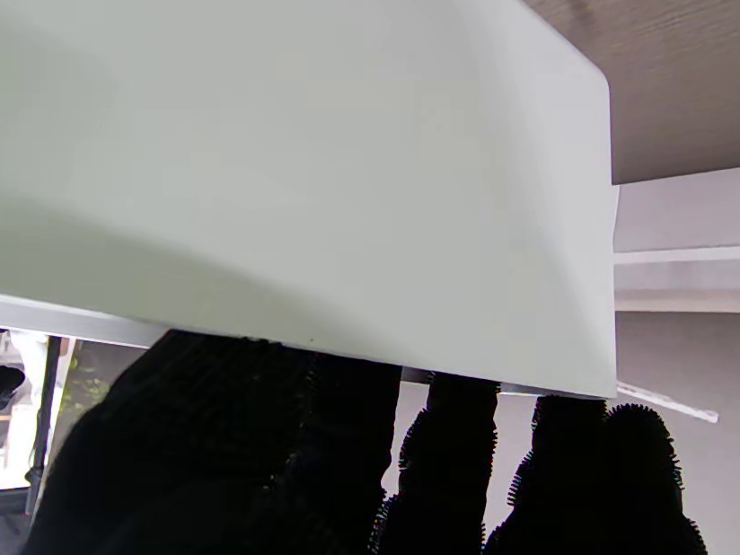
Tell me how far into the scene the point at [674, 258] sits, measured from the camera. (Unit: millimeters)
325 millimetres
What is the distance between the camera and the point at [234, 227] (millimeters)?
74 millimetres
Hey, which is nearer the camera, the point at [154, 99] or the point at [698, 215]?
the point at [154, 99]
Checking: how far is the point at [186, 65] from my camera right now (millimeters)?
73 millimetres
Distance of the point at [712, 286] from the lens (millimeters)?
302 millimetres
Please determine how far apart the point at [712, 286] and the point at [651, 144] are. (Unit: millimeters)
100 millimetres
